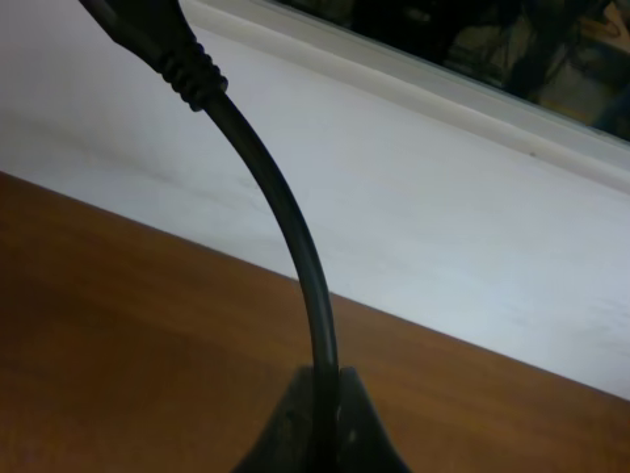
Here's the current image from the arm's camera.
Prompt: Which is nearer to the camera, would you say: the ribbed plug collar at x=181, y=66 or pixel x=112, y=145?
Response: the ribbed plug collar at x=181, y=66

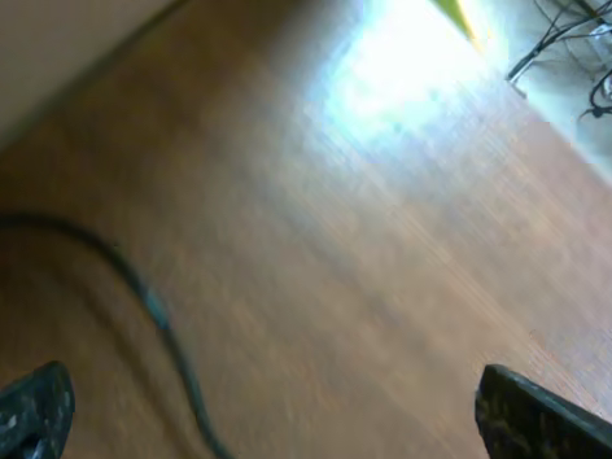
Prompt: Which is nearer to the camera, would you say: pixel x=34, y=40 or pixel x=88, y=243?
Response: pixel x=34, y=40

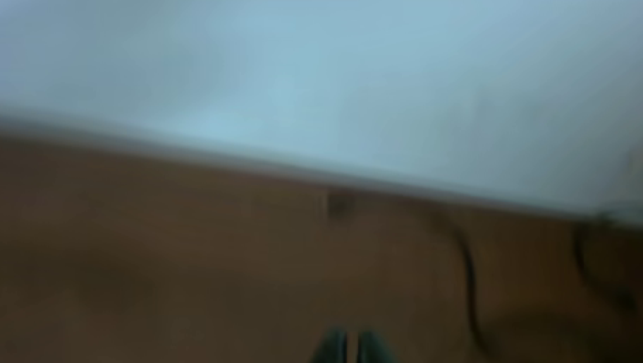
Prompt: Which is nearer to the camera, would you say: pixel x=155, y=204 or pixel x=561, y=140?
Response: pixel x=561, y=140

